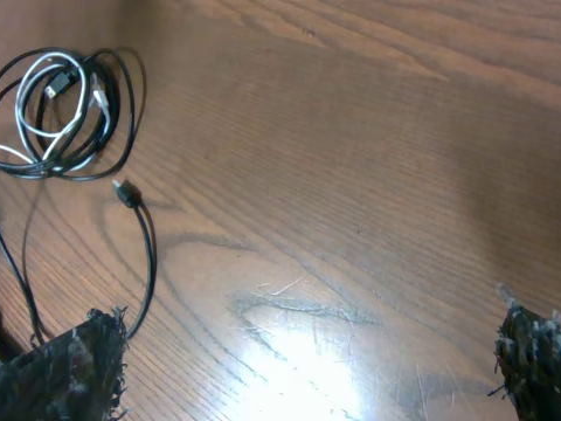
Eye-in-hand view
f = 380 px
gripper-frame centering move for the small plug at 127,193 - 6.7 inches left and 2.7 inches down
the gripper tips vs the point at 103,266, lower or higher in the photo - lower
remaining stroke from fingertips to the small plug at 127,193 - 10.5 inches
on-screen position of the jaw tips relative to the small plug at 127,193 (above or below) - below
